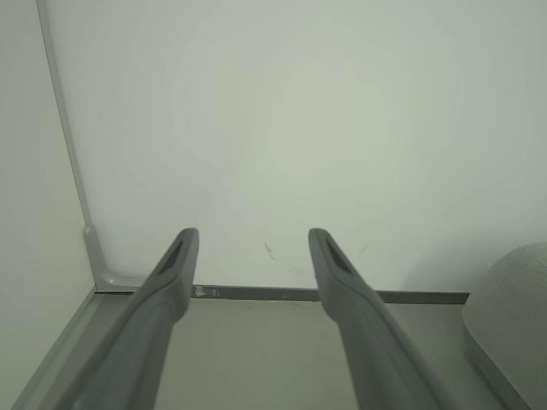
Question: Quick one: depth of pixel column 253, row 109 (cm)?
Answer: 64.0 centimetres

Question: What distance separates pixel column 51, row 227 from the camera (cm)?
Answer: 57.2 centimetres

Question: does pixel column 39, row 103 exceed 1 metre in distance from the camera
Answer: No

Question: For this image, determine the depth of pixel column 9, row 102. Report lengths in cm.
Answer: 47.1 centimetres

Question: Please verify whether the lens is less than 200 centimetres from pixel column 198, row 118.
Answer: Yes

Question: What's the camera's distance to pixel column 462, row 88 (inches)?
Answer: 24.8 inches

